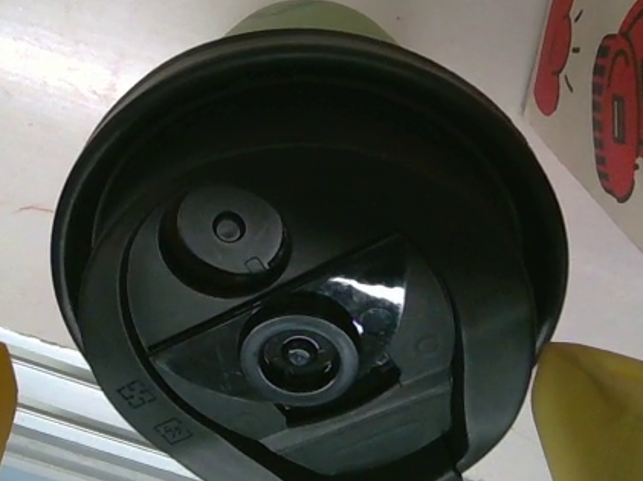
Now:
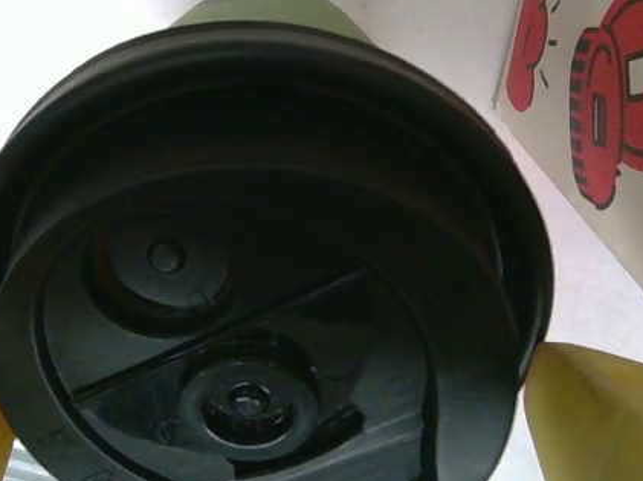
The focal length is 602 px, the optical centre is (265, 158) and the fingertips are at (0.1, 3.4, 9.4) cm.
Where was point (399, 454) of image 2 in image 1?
[431, 406]
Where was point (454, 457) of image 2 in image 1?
[480, 407]
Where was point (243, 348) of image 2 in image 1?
[294, 306]
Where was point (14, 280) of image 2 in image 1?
[104, 246]
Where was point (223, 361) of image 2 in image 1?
[278, 316]
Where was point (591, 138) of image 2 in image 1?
[612, 136]
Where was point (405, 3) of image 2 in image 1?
[439, 16]
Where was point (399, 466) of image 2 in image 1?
[432, 418]
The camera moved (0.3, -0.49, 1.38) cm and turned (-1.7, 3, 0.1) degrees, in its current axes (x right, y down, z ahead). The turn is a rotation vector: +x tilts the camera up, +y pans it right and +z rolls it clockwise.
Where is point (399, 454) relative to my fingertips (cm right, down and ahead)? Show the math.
Match in image 1: (431, 406)
Lens distortion: small
With the camera's turn undone = (431, 406) rotated by (1.7, -3, -0.1) degrees = (396, 382)
Parallax in y = 382 - 454 = -72 px
Pixels from centre = 382 - 158 = 224 px
Depth = (focal length * move down - pixels from centre * move ahead) / parallax = (602 * (-0.49) - 224 * 1.38) / (-72) = (-294.98 - 309.12) / (-72) = -604.1 / (-72) = 8.4 cm
Right of the camera = (x - centre x) * depth / focal length = (399 - 265) * 8.4 / 602 = 1.9 cm
Down from the camera = (y - centre y) * depth / focal length = (454 - 158) * 8.4 / 602 = 4.1 cm
From the fingertips = (right, down, depth) - fingertips = (1.9, 4.1, 8.4) - (0.1, 3.4, 9.4) = (1.8, 0.7, -1.0) cm
Between the fingers? yes
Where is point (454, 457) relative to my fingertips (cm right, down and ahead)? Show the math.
Match in image 1: (480, 407)
Lens distortion: small
With the camera's turn undone = (480, 407) rotated by (1.7, -3, -0.1) degrees = (443, 382)
Parallax in y = 382 - 457 = -75 px
Pixels from centre = 382 - 158 = 224 px
Depth = (focal length * move down - pixels from centre * move ahead) / parallax = (602 * (-0.49) - 224 * 1.38) / (-75) = (-294.98 - 309.12) / (-75) = -604.1 / (-75) = 8.1 cm
Right of the camera = (x - centre x) * depth / focal length = (454 - 265) * 8.1 / 602 = 2.5 cm
Down from the camera = (y - centre y) * depth / focal length = (457 - 158) * 8.1 / 602 = 4.0 cm
From the fingertips = (right, down, depth) - fingertips = (2.5, 4.0, 8.1) - (0.1, 3.4, 9.4) = (2.4, 0.6, -1.3) cm
Between the fingers? maybe
